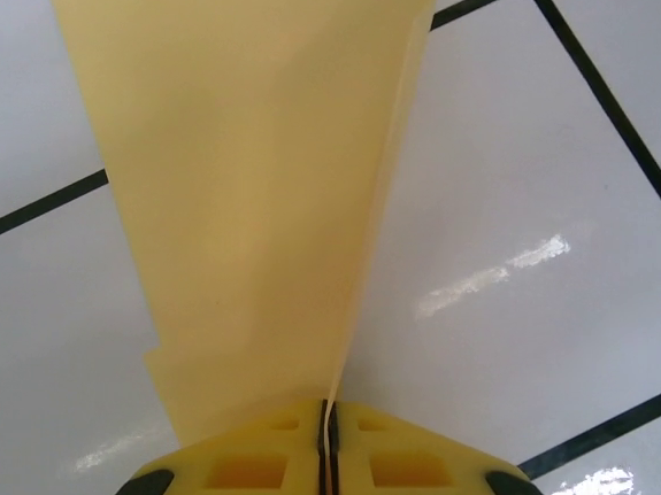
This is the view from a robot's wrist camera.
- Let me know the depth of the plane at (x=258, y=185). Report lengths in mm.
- 106 millimeters.
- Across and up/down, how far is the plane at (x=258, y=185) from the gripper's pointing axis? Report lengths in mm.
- Left by 17 millimeters; up by 40 millimeters.
